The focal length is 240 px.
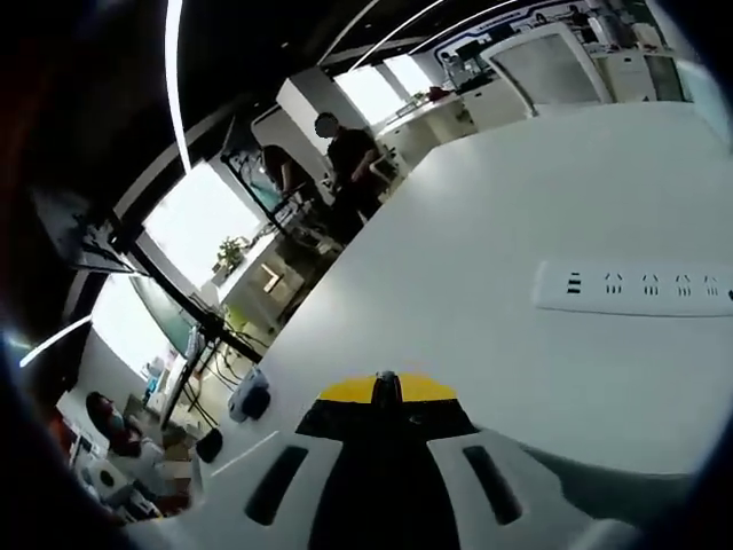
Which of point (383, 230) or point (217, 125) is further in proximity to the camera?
point (217, 125)

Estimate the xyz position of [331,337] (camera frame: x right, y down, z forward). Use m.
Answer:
(-0.075, 0.109, 0.358)

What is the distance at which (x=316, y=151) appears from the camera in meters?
4.14

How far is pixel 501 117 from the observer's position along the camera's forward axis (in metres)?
1.70

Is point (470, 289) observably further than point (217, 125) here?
No

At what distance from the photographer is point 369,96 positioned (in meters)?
4.22

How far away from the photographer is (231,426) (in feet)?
1.09

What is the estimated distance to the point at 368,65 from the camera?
4131 mm

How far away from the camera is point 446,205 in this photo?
0.43 m

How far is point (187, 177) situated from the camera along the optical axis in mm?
3013

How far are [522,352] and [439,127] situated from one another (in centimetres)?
328.3

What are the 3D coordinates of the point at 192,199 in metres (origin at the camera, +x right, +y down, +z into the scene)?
(-3.230, -1.156, 3.141)

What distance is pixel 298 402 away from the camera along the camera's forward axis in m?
0.29

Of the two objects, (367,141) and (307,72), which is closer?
(367,141)

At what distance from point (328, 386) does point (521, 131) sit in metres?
0.68

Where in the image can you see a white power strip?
(636, 287)

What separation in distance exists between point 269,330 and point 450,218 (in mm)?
2474

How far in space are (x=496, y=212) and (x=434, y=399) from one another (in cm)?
31.3
